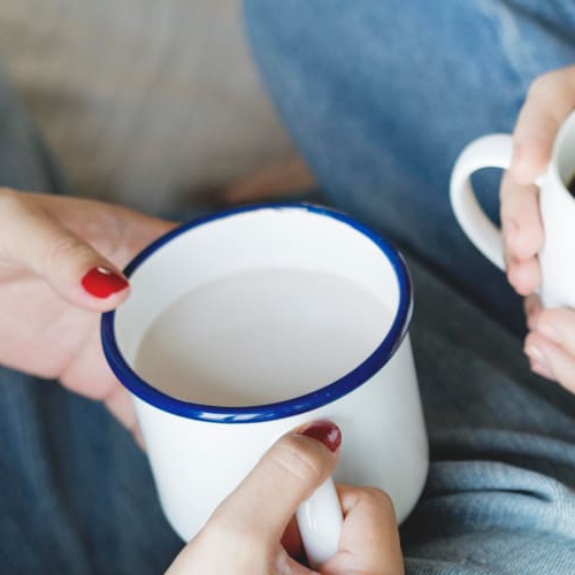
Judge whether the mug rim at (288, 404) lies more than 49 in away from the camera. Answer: no
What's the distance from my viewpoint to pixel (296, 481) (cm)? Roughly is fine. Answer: 50 cm
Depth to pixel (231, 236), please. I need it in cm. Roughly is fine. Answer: 57 cm
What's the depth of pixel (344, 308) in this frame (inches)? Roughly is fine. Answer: 22 in
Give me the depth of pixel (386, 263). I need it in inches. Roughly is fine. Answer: 22 in
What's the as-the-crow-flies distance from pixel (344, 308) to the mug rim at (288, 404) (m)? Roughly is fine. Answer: 0.07 m
